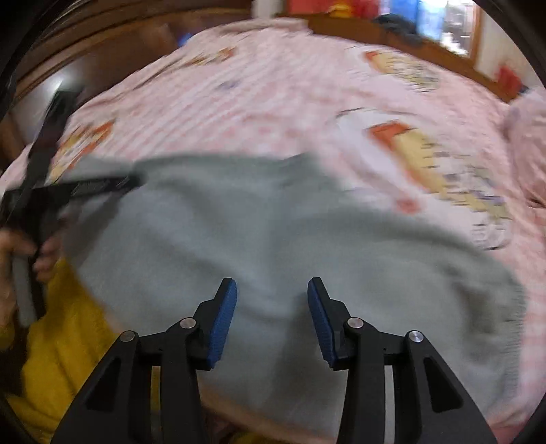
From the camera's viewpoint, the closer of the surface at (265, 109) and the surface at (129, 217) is the surface at (129, 217).
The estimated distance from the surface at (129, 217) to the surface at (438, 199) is 32 centimetres.
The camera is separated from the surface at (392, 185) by 19 centimetres.
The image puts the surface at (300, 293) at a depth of 13 centimetres.
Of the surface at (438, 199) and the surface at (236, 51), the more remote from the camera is the surface at (236, 51).
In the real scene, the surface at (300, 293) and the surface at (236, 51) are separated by 82 centimetres, point to point.
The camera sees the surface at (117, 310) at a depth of 12 centimetres.
